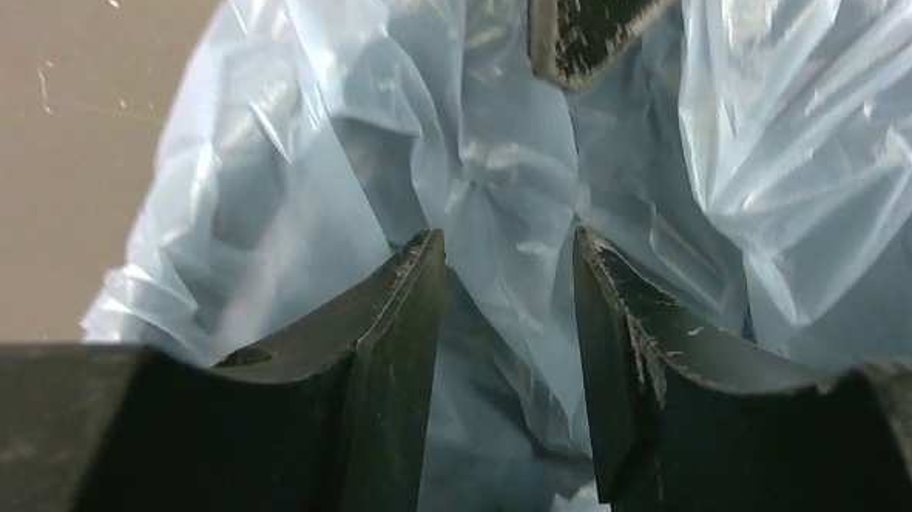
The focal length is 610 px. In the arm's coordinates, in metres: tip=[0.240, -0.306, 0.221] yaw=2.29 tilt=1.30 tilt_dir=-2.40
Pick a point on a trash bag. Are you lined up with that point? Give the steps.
Trash bag: pixel (776, 154)
Spot straight below the gripper: (509, 259)
Offset right in the image ≈ 0.059 m
Offset up in the image ≈ 0.011 m
Image right, in the arm's axes = (cos(yaw), sin(yaw)) = (cos(2.29), sin(2.29)) = (-0.659, 0.752)
Image up, in the arm's axes = (-sin(yaw), cos(yaw)) = (-0.752, -0.659)
Move = offset right × image right + offset up × image up = 0.059 × (-0.659, 0.752) + 0.011 × (-0.752, -0.659) = (-0.047, 0.037) m
New position = tip + move = (0.240, -0.306) + (-0.047, 0.037) = (0.193, -0.269) m
Distance to move = √((-0.047)² + 0.037²) = 0.060 m
Lined up (within 0.02 m)? 0.060 ≥ 0.02, so no
